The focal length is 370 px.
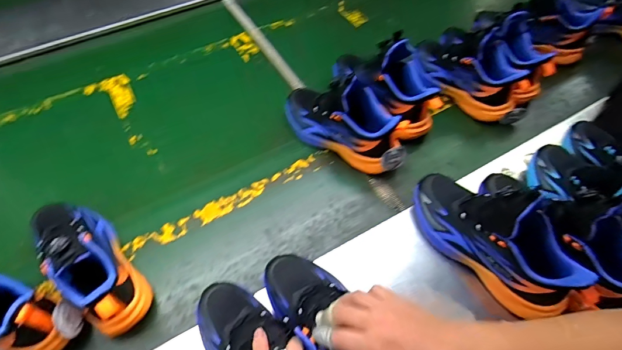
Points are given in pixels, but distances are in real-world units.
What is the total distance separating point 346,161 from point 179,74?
17.70 inches

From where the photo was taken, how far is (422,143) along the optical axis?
77.4 centimetres

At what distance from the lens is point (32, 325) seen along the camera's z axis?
1.488ft

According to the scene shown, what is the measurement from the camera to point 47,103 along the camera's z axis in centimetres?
78.6

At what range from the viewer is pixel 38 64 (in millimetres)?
919

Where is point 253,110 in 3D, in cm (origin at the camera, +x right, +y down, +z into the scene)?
(-12.3, -13.8, 78.8)

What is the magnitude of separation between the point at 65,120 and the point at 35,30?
1.073 feet

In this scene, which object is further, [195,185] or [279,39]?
[279,39]

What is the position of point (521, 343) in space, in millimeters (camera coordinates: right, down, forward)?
(184, 147, 322)

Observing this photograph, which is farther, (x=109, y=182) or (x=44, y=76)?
(x=44, y=76)

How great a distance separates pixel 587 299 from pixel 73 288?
2.065 ft

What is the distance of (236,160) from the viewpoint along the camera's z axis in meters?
0.720

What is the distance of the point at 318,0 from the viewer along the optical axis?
100.2 cm

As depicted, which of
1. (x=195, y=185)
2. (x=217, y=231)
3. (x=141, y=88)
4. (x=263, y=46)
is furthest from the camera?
(x=263, y=46)

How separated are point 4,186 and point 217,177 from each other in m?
0.370

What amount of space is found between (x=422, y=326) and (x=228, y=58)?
744mm

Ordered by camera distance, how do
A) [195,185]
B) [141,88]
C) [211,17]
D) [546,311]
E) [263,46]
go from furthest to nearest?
1. [211,17]
2. [263,46]
3. [141,88]
4. [195,185]
5. [546,311]

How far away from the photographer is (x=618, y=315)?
0.323m

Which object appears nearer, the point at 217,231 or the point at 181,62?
the point at 217,231

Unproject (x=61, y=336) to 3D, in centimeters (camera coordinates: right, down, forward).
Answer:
(-32.2, 20.9, 47.6)

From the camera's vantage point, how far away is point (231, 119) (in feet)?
2.543

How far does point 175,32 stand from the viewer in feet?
3.195

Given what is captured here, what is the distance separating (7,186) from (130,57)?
43.8 centimetres
